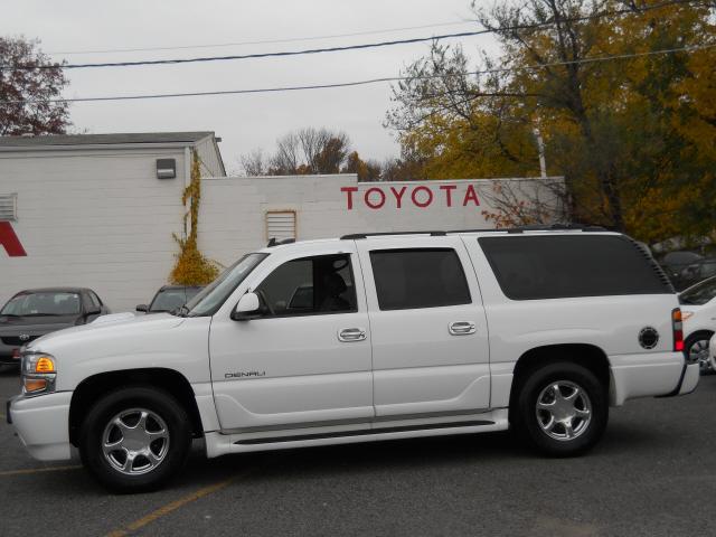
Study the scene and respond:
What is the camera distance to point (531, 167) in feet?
88.5

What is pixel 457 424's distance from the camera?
7078 mm

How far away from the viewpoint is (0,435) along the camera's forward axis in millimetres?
9141

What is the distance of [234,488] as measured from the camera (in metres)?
6.66

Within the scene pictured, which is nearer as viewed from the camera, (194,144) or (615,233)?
(615,233)

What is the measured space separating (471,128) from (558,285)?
2097 cm

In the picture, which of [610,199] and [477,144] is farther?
[477,144]

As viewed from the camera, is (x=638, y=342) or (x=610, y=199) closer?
(x=638, y=342)

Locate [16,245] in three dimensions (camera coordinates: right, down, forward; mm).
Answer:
(-8576, -575, 22125)

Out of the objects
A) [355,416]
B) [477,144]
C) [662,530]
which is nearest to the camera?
[662,530]

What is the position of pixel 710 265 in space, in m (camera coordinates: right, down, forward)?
(8.18, -0.06, 20.44)

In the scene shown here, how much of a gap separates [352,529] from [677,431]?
4.24m

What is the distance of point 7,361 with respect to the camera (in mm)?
14953

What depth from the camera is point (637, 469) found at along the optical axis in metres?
6.91

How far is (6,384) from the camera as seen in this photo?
13852 millimetres

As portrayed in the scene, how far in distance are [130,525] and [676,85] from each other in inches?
718

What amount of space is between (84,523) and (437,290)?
318 centimetres

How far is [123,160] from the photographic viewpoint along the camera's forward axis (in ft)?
72.8

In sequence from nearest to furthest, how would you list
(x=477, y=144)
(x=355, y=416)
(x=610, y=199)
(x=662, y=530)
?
1. (x=662, y=530)
2. (x=355, y=416)
3. (x=610, y=199)
4. (x=477, y=144)

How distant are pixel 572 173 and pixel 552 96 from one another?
2255mm

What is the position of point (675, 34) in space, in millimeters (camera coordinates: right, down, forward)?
(7548, -5578, 20984)

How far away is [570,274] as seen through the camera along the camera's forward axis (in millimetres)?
7492

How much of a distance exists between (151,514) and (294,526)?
1076mm
